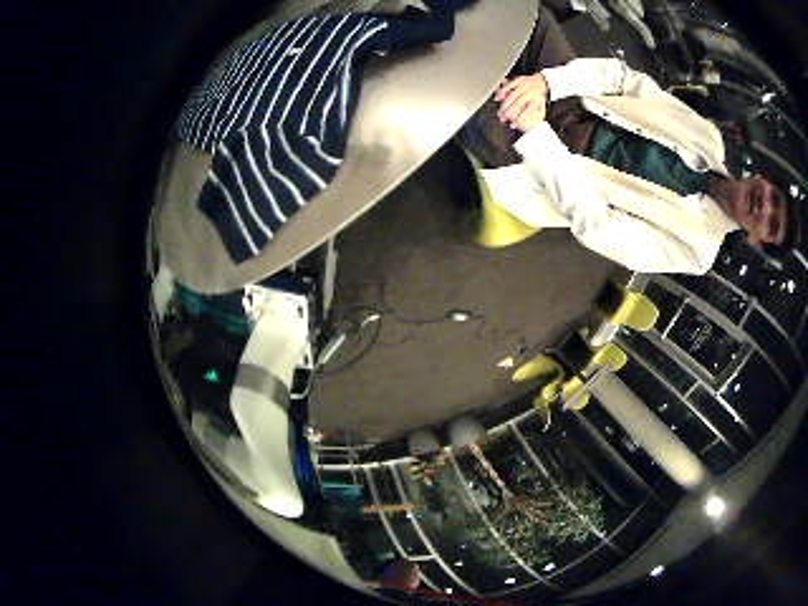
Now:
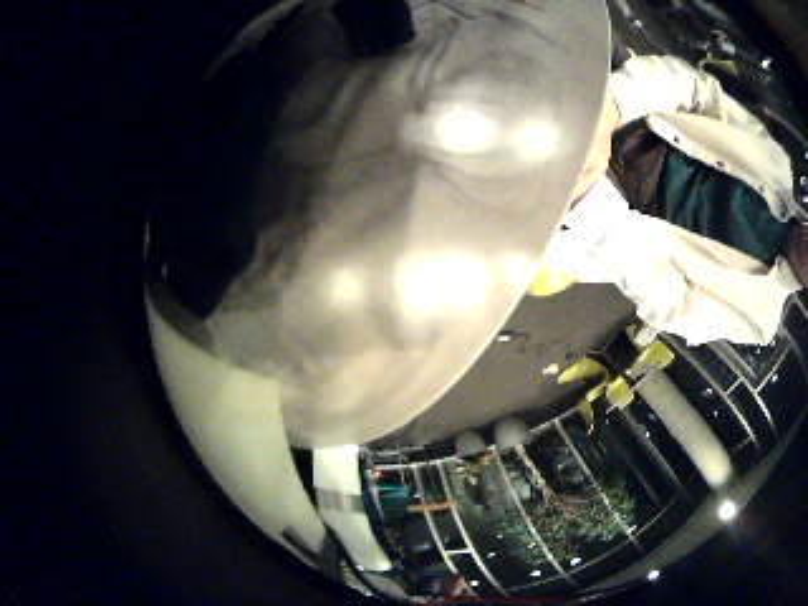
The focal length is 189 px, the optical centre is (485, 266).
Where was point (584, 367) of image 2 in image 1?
[539, 364]
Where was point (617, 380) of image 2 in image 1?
[572, 379]
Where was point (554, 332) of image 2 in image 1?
[509, 319]
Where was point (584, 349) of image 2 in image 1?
[539, 347]
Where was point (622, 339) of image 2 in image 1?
[575, 339]
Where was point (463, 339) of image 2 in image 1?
[447, 115]
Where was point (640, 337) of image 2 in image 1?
[593, 340]
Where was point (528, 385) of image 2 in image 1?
[484, 378]
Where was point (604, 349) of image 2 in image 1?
[558, 348]
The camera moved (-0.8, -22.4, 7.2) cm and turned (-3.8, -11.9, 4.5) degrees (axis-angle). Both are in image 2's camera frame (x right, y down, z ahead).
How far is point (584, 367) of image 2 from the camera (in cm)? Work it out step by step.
In image 1: (539, 364)
Lens distortion: too large to triangulate
Depth by eye ≈ 206.1 cm
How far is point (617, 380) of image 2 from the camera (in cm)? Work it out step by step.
In image 1: (572, 379)
Lens distortion: too large to triangulate
Depth by eye ≈ 220.7 cm
